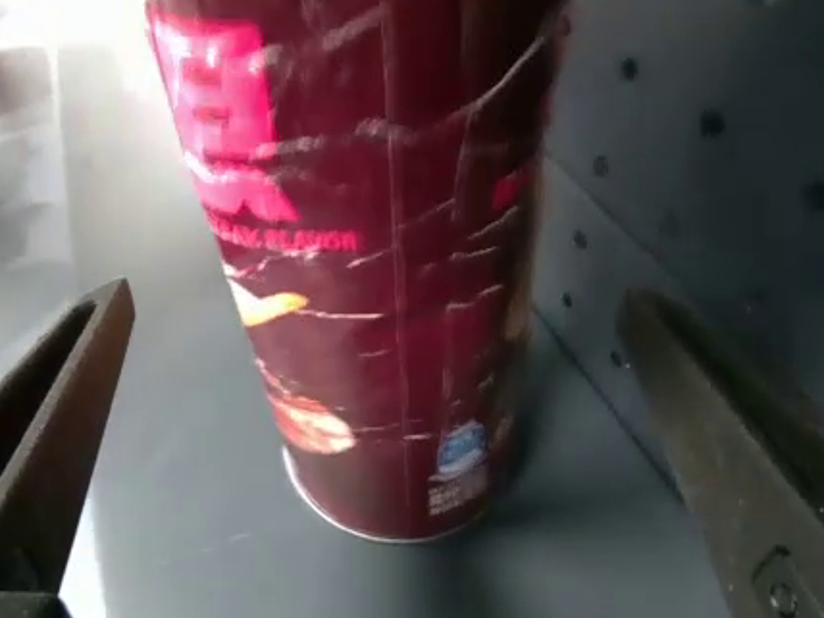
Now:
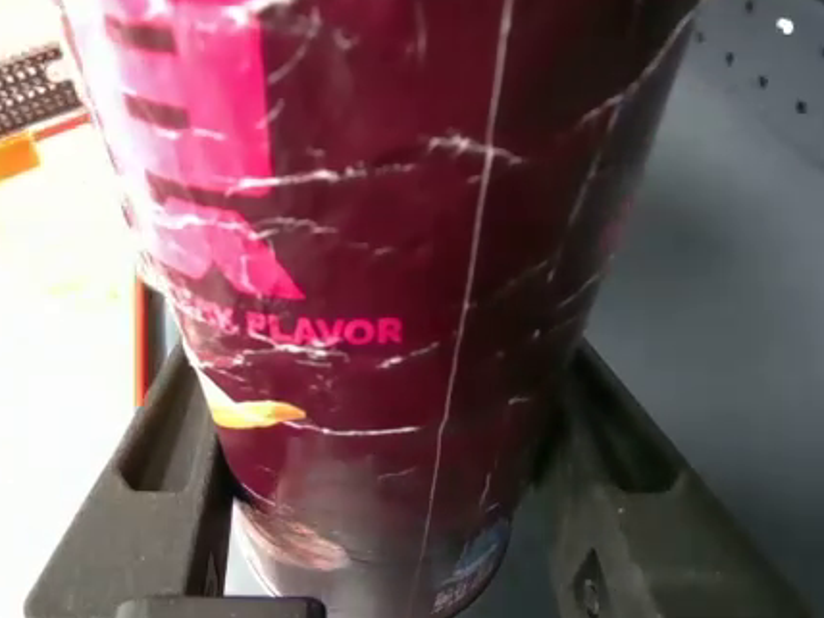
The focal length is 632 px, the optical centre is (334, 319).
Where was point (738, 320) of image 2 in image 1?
hidden
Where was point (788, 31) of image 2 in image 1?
hidden
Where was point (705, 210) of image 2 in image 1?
hidden
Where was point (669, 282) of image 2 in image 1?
hidden
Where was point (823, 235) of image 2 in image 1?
hidden
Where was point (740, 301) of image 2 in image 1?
hidden
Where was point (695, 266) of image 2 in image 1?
hidden
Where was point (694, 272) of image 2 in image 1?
hidden
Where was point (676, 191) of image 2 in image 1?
hidden
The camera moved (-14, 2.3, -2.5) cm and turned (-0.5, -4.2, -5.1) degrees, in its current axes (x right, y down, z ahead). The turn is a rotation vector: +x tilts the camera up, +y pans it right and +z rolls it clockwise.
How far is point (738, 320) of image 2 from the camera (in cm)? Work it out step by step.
In image 1: hidden, so can't triangulate
Depth ≈ 23.4 cm
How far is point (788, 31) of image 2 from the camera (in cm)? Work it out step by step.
In image 1: hidden, so can't triangulate
Depth ≈ 27.3 cm
